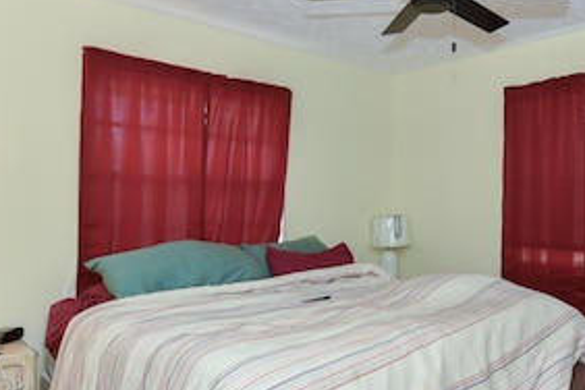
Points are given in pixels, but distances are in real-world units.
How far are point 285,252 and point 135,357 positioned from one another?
64.8 inches

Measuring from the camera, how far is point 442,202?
441cm

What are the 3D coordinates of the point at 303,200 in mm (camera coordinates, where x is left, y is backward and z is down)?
(-111, -4249, 54)

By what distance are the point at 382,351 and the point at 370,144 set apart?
2993 mm

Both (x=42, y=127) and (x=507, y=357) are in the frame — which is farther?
(x=42, y=127)

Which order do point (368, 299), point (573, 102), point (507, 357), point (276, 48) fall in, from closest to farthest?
point (507, 357), point (368, 299), point (573, 102), point (276, 48)

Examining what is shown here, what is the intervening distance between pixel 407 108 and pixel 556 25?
56.7 inches

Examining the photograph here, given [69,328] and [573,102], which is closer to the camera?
[69,328]

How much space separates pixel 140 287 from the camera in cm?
289

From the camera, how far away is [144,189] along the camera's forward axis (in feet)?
11.5

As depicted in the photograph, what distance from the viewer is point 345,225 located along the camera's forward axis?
448cm

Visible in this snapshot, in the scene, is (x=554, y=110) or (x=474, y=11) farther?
(x=554, y=110)

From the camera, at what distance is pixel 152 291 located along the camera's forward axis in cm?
291

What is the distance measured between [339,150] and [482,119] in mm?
1102

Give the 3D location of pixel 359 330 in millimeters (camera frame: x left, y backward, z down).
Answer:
(-255, -2050, 501)

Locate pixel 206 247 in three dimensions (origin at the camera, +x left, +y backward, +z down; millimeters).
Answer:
(453, -3282, 309)

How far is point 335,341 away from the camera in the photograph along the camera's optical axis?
192cm

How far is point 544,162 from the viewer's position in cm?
363

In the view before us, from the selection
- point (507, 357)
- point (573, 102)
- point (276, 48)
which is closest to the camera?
point (507, 357)

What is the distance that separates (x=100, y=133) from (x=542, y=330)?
252 cm

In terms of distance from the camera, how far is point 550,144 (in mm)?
3607

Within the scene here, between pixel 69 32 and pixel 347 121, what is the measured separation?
202 cm

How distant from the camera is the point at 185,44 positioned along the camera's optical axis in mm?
3753
